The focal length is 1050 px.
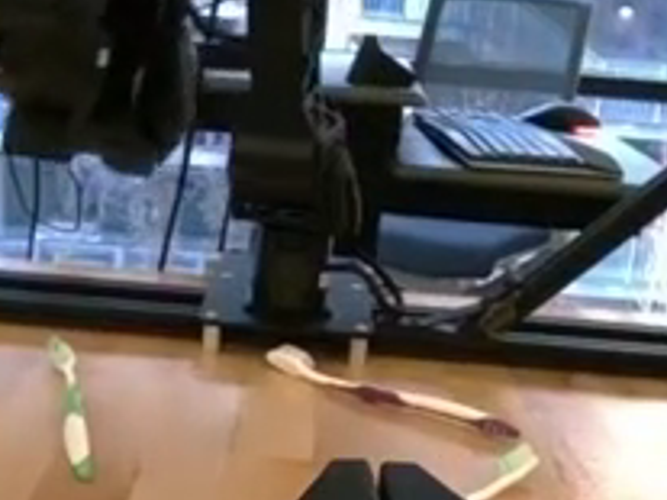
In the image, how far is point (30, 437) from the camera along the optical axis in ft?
1.89

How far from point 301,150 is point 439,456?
0.777 feet

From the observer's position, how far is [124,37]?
1.553 ft

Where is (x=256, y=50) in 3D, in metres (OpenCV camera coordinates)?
(-0.052, -0.130, 0.693)

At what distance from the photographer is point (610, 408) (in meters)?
0.71

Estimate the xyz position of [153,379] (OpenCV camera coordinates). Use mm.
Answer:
(-121, 86, 684)

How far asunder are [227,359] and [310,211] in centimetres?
12.1

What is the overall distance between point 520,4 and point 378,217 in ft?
6.50

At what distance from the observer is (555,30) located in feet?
9.91

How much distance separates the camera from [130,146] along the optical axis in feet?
1.60

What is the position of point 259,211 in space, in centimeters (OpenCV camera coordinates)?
(-5.5, -2.7, 75.2)

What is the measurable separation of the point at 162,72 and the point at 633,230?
416 millimetres

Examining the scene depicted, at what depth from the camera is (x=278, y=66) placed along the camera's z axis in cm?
69.8

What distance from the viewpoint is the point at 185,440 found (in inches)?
23.35

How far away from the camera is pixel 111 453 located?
0.57 m

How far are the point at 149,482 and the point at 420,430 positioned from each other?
0.18 metres

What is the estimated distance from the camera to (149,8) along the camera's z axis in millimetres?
478
